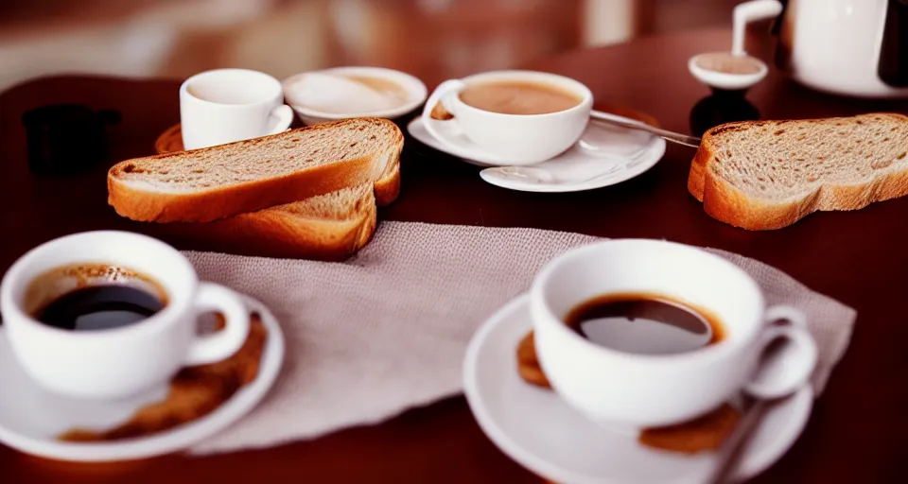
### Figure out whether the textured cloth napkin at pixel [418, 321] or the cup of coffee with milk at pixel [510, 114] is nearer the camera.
the textured cloth napkin

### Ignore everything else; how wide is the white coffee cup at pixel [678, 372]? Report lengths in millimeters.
around 73 millimeters

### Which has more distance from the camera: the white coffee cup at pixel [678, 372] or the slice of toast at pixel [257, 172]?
the slice of toast

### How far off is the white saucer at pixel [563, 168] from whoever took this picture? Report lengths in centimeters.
around 73.3 centimeters

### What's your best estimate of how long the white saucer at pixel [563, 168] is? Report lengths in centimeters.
around 14.1 centimeters

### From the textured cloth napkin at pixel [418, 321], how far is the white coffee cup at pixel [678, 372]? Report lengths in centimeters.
around 14.5 centimeters

